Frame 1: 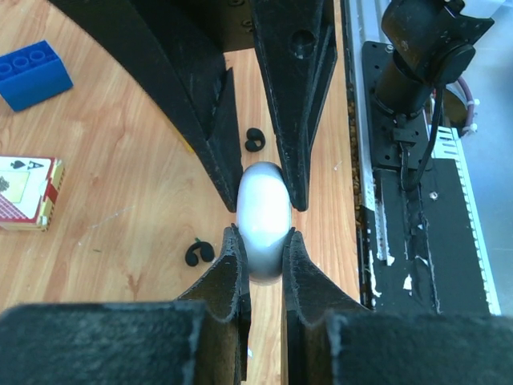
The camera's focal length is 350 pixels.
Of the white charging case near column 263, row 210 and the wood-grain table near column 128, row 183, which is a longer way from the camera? the wood-grain table
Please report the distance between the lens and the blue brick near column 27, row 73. 33.1 cm
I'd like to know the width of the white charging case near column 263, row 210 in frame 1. 2.2 cm
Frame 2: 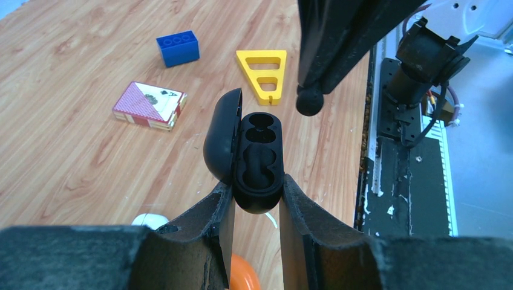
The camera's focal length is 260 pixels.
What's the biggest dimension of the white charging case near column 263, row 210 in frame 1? 5.1 cm
